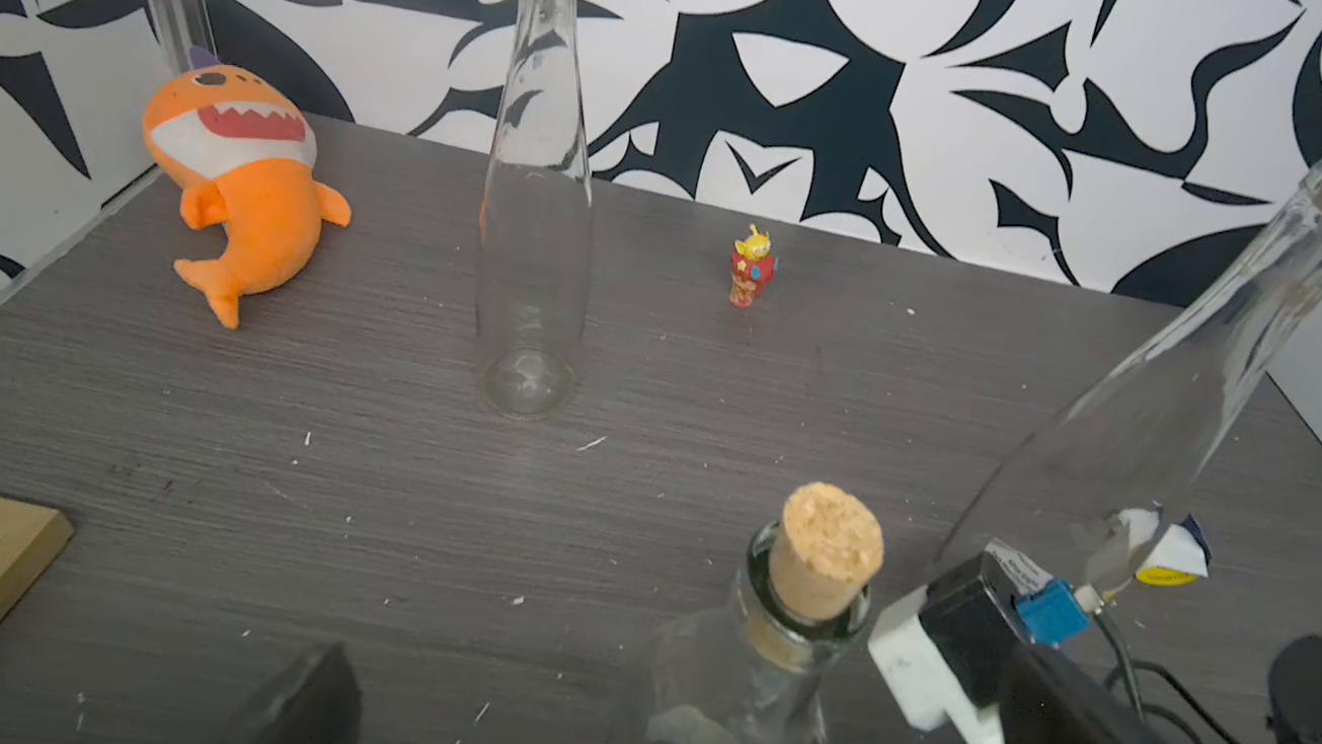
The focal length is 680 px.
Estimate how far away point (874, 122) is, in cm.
69.7
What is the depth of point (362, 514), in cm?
41.1
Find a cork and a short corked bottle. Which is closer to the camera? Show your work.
Cork: at (827, 555), depth ≈ 14.1 cm
Short corked bottle: at (1090, 488), depth ≈ 31.4 cm
Compare the depths: 14.1 < 31.4
Answer: cork
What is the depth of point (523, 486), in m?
0.449
